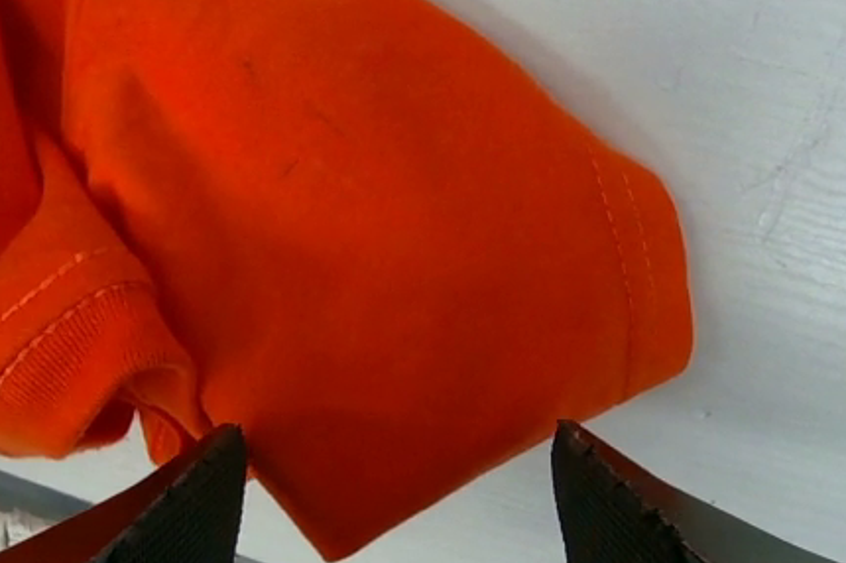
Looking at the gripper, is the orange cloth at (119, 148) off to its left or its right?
I'd say left.
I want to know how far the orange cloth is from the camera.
16.2 centimetres.
